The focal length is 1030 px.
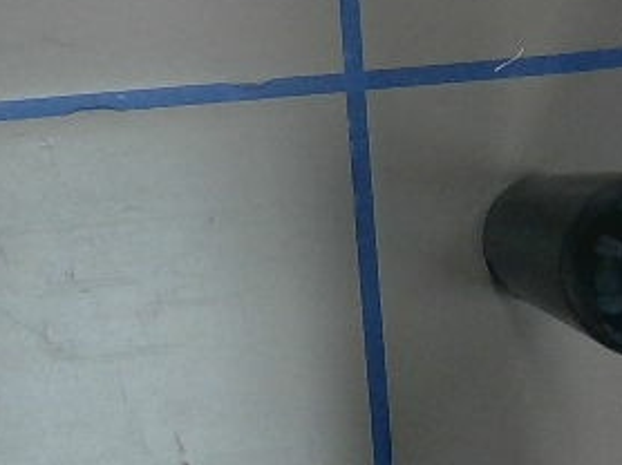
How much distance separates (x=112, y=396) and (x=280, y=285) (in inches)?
4.12

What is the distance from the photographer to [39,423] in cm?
53.6

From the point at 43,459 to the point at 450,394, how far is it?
0.215m

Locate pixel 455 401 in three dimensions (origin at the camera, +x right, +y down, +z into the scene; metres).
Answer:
(0.076, 0.089, 0.549)

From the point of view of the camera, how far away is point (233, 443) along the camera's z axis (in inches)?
21.43

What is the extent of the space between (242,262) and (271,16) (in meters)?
0.126

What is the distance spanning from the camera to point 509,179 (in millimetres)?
536

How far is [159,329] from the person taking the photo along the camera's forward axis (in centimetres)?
53.4

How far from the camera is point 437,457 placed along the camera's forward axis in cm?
55.3

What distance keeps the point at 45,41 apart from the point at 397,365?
24.5cm

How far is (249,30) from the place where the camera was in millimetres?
518

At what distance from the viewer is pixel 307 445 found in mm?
547

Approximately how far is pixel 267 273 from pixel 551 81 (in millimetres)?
176

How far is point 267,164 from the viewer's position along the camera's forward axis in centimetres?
52.7

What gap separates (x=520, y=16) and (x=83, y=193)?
23.9 cm

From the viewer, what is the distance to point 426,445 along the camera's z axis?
0.551m

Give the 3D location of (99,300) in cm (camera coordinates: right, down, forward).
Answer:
(-10.9, 3.5, 53.0)

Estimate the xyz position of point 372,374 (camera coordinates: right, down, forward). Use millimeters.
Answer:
(32, 74, 545)
